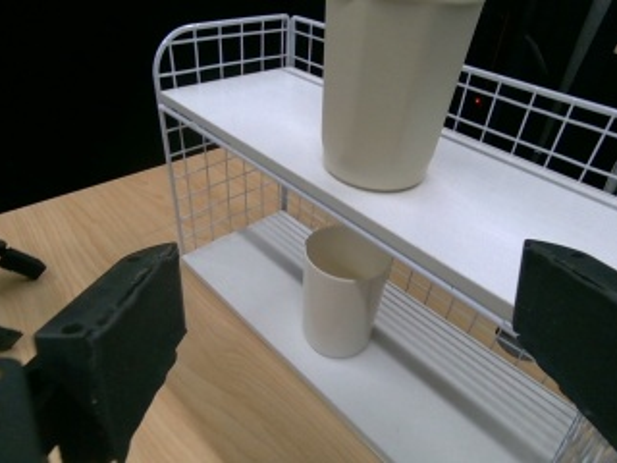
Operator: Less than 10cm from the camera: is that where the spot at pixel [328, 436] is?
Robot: No.
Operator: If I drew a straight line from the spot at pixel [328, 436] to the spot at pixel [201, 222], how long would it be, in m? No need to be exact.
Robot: 0.31m.
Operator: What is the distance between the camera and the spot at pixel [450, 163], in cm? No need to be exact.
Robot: 29cm.
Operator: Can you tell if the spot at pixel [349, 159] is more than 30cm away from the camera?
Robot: No.
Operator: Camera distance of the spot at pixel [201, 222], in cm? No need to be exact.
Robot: 55cm.
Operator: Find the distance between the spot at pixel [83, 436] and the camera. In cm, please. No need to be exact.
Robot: 6cm.
